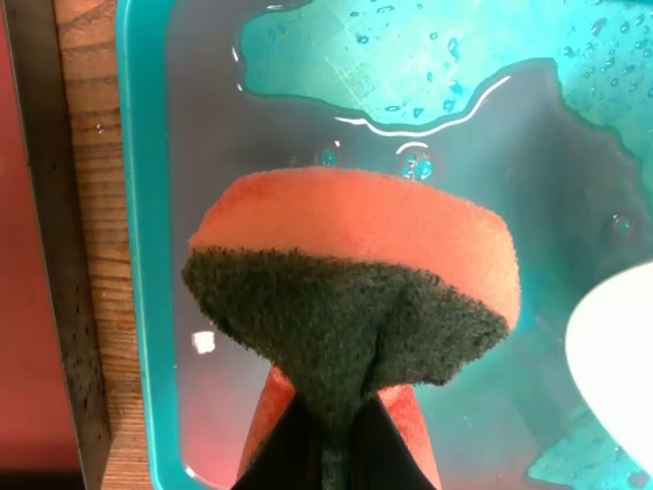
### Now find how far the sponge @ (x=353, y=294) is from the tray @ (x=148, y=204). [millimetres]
~137 millimetres

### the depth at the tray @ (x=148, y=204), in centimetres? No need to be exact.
~18 centimetres

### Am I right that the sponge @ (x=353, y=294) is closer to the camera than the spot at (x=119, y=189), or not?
Yes

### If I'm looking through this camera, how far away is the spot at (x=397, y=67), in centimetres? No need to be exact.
~17 centimetres

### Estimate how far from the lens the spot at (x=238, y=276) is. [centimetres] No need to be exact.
~8 centimetres

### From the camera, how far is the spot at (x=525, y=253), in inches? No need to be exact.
~8 inches

